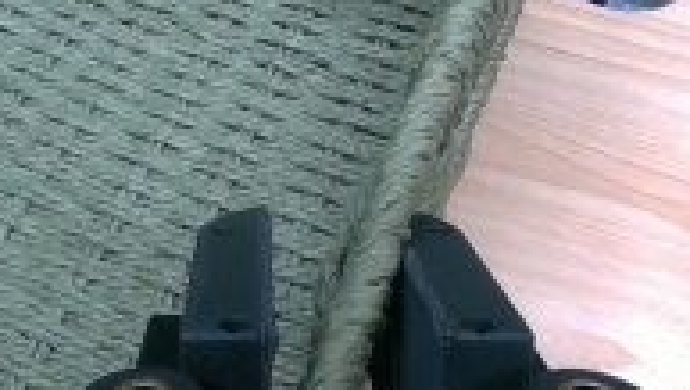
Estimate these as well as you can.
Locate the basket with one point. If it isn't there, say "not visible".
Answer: column 462, row 30
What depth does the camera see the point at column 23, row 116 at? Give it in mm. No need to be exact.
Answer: 240 mm
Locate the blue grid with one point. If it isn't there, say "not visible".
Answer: not visible
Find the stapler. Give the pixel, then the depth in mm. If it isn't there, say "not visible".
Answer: not visible
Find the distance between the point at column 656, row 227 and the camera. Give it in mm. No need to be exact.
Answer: 240 mm
